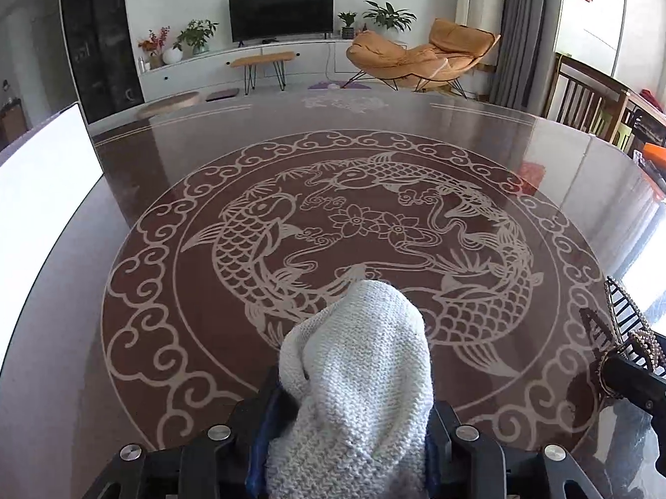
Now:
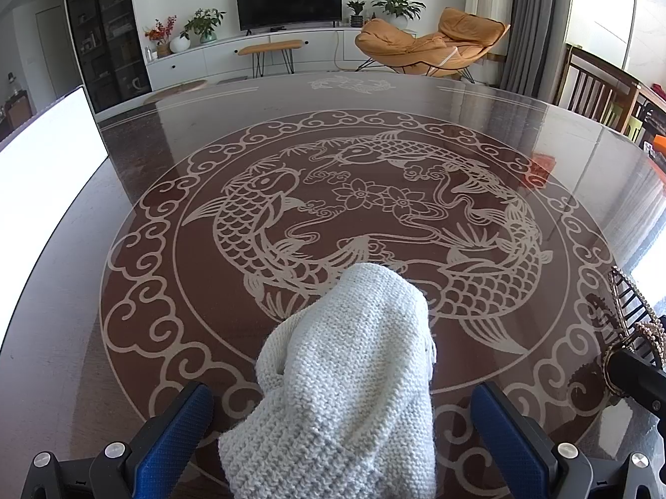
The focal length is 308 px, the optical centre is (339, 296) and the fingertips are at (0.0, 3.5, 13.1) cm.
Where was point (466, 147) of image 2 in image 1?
[458, 168]
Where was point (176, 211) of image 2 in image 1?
[174, 237]
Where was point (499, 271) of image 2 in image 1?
[491, 296]
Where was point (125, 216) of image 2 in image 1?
[123, 240]
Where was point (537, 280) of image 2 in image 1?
[528, 303]
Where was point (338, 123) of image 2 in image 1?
[333, 144]
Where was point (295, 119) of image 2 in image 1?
[290, 140]
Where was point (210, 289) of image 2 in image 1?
[212, 318]
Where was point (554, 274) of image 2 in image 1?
[544, 295]
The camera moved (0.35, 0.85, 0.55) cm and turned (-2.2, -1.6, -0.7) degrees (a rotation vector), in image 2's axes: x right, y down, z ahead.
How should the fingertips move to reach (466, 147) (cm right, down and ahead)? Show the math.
In image 1: (458, 168)
Lens distortion: too large to triangulate
Estimated depth ≈ 23.1 cm
Right of the camera ≈ 11.2 cm
Down from the camera ≈ -13.1 cm
Offset = (right, down, depth) − fingertips = (11.2, -13.1, 23.1) − (0.0, 3.5, 13.1) = (11.2, -16.6, 10.0) cm
Between the fingers? no
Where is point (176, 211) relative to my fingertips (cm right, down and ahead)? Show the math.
In image 1: (174, 237)
Lens distortion: too large to triangulate
Estimated depth ≈ 18.1 cm
Right of the camera ≈ -11.0 cm
Down from the camera ≈ -5.7 cm
Offset = (right, down, depth) − fingertips = (-11.0, -5.7, 18.1) − (0.0, 3.5, 13.1) = (-11.0, -9.2, 5.0) cm
Between the fingers? no
